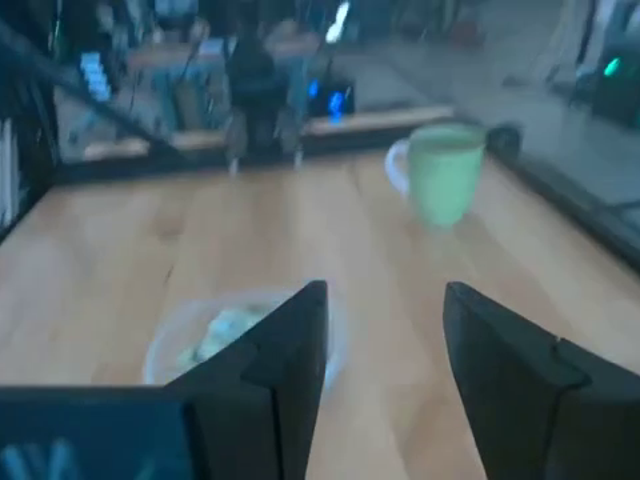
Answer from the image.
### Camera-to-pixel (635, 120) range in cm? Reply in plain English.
Looking through the camera, pixel (635, 120) is about 292.2 cm away.

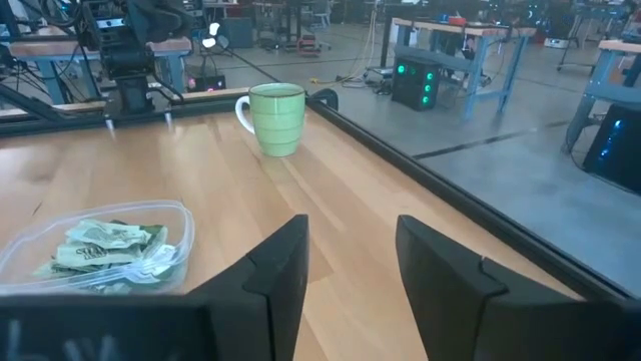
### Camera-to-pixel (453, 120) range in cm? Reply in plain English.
Looking through the camera, pixel (453, 120) is about 329.0 cm away.

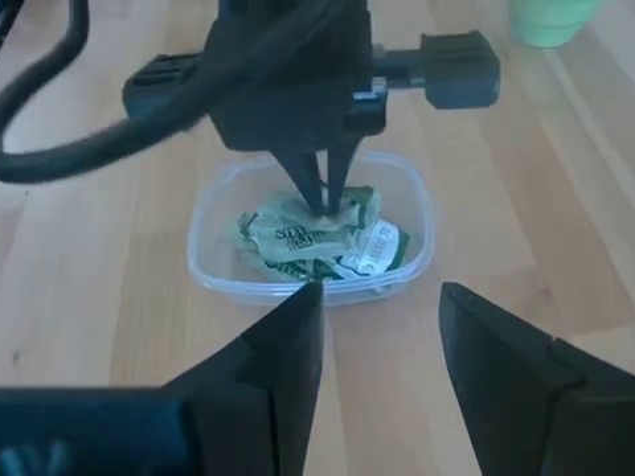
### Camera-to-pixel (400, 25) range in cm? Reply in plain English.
Looking through the camera, pixel (400, 25) is about 42.7 cm away.

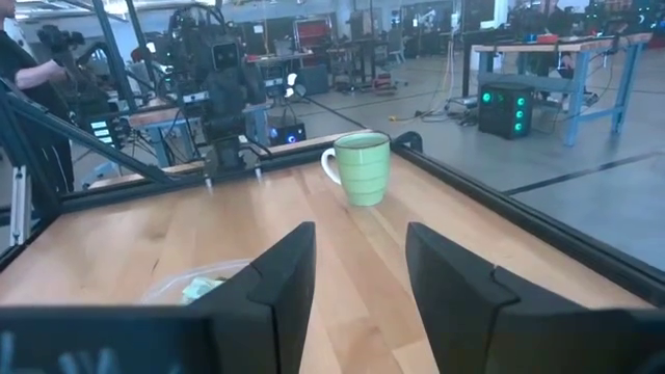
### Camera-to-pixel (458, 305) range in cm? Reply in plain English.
Looking through the camera, pixel (458, 305) is about 7.4 cm away.

